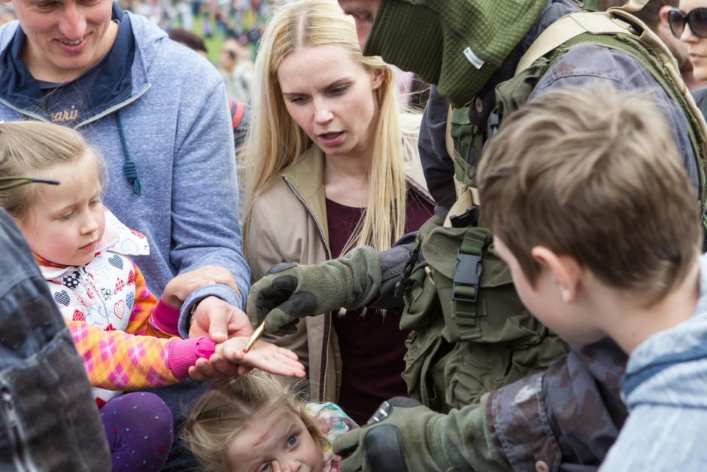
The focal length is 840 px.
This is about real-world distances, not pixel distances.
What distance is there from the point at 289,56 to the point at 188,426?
1.52m

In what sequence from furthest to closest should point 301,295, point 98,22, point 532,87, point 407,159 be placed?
point 407,159, point 98,22, point 301,295, point 532,87

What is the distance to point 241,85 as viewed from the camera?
32.4 feet

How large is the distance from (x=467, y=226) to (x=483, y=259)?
19cm

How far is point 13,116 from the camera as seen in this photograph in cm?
298

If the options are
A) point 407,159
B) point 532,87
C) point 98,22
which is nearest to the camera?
point 532,87

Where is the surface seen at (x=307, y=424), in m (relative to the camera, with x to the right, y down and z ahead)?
(-0.16, 0.63, 2.80)

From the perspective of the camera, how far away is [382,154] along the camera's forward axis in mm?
3424

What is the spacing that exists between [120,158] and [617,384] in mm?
2017

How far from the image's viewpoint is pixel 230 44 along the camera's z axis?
13234 millimetres

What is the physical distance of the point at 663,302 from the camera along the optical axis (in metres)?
1.45

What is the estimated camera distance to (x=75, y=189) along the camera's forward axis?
2.54 metres

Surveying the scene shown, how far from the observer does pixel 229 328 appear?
2.64 metres

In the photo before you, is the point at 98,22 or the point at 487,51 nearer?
the point at 487,51

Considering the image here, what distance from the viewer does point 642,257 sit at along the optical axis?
1408mm

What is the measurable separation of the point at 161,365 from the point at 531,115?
148 cm

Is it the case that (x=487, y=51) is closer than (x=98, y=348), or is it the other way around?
(x=487, y=51)

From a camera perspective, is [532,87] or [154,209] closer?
[532,87]

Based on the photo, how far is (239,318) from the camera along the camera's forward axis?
2.67 meters

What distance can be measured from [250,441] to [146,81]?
1359 millimetres

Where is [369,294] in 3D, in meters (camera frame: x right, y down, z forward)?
(0.05, 0.17, 2.48)

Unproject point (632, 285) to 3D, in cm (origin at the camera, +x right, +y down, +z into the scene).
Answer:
(47, 8, 142)

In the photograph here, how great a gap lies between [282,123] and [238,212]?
426 mm
